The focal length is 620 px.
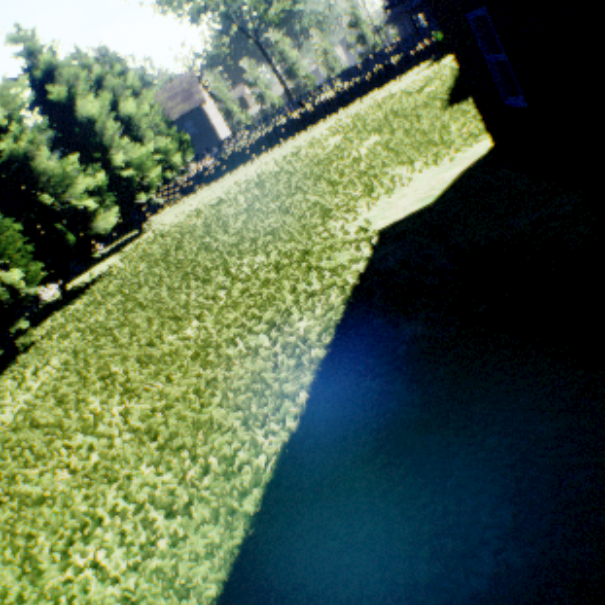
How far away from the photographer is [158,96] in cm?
7573

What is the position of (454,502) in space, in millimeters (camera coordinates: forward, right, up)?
(4234, 1000, -1321)

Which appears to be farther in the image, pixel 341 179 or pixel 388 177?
pixel 341 179

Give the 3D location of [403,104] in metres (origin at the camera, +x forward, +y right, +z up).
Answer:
(24.55, 3.99, 7.90)

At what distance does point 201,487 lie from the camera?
6072 millimetres

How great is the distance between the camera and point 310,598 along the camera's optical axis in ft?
13.5

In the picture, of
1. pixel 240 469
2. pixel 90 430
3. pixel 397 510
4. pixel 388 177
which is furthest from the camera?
pixel 388 177

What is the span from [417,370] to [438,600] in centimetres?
263

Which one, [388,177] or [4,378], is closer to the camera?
[388,177]

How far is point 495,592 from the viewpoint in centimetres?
355

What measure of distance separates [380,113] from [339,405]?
72.6 ft

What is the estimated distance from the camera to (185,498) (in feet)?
20.1

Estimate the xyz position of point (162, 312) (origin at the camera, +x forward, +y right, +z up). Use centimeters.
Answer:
(1366, -311, -20)

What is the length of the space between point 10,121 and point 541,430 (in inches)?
991

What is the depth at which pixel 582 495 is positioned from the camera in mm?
3753

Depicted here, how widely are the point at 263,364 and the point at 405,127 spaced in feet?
43.3

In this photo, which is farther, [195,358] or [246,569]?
[195,358]

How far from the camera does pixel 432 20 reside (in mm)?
60284

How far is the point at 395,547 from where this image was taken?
13.6 feet

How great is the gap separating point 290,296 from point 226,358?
1749 mm

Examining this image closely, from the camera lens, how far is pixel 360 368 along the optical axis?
6.67 m

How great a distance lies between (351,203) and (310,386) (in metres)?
7.63

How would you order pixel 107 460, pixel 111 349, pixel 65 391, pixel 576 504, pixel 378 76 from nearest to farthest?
pixel 576 504 → pixel 107 460 → pixel 65 391 → pixel 111 349 → pixel 378 76
